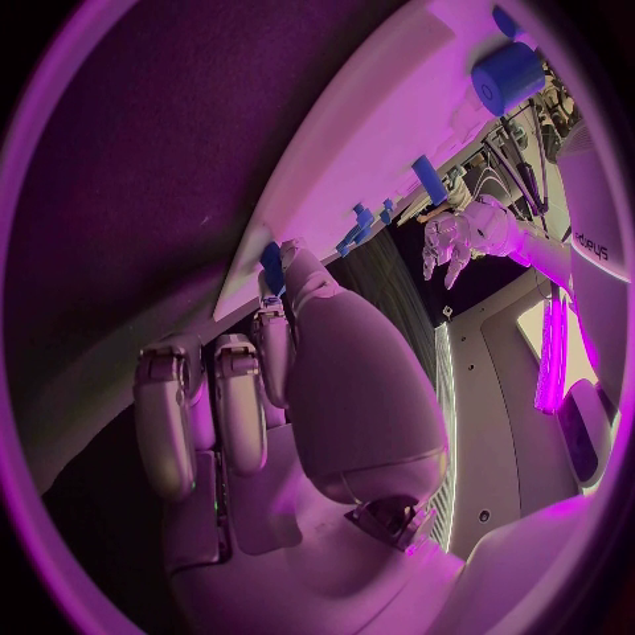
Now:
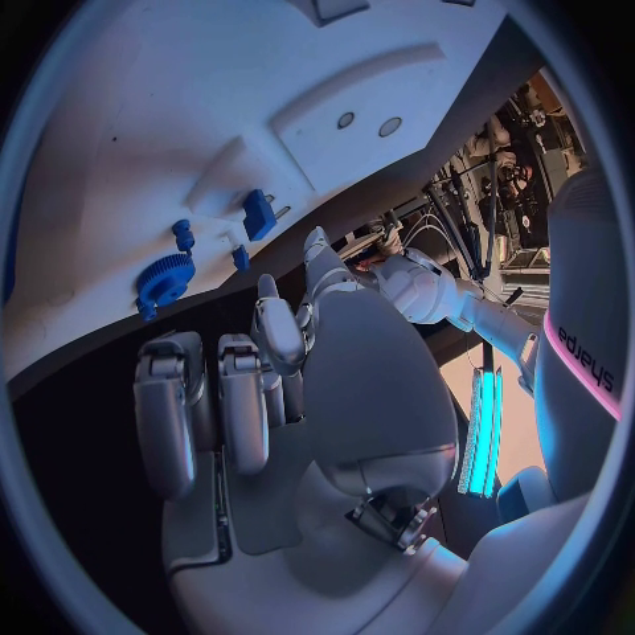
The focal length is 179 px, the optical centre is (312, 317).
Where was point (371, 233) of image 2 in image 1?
hidden
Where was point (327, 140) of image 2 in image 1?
[444, 155]
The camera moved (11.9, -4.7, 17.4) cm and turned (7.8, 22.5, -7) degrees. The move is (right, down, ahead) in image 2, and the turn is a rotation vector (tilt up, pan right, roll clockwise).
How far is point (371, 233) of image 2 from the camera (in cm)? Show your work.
Match in image 1: hidden, so can't triangulate
Depth ≈ 144.1 cm
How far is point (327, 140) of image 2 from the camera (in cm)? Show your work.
Match in image 1: (444, 155)
Lens distortion: too large to triangulate
Depth ≈ 10.0 cm
